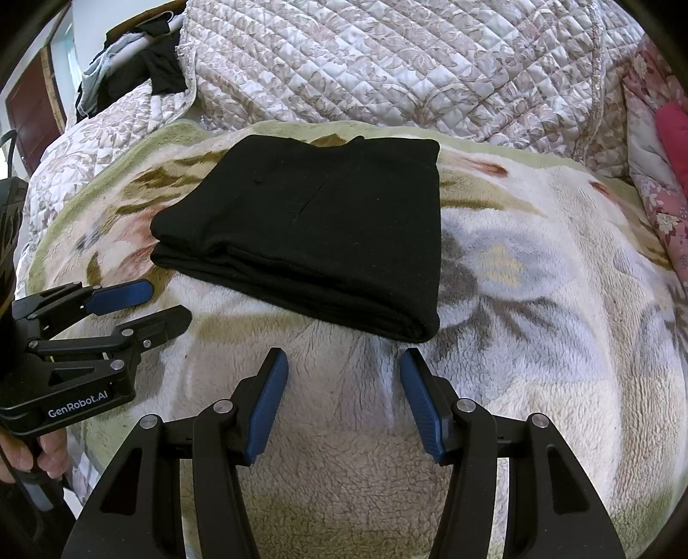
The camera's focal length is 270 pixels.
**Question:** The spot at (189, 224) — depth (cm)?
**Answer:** 15.2 centimetres, roughly.

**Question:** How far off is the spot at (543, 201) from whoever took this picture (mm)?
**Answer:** It's roughly 194 millimetres from the lens.

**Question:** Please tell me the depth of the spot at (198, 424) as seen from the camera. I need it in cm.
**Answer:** It's 6.4 centimetres away.

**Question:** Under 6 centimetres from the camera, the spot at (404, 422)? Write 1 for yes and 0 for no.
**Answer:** 0

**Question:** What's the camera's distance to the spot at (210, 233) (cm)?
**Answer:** It's roughly 14.5 centimetres from the lens.

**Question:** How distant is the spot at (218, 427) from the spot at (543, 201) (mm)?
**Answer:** Close to 297 millimetres.

